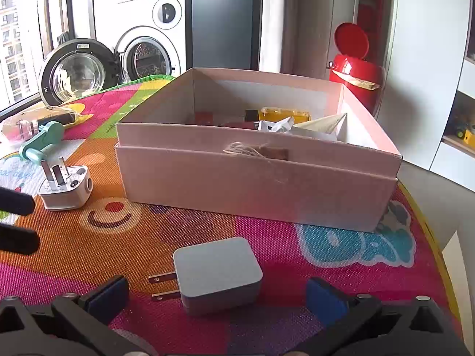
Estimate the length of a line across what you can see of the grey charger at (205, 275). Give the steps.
Real size ≈ 3.8 cm
Edges: (198, 244), (213, 312)
Size in the image = √((213 − 198)² + (312 − 244)²) = 70 px
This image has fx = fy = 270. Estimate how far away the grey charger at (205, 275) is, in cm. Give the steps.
Depth = focal length × real size / size in the image = 270 × 3.8 / 70 = 14.7 cm
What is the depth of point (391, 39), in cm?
100.2
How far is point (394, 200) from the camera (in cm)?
22.4
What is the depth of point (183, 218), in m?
0.20
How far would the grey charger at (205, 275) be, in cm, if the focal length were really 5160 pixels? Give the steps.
Depth = focal length × real size / size in the image = 5160 × 3.8 / 70 = 280.1 cm
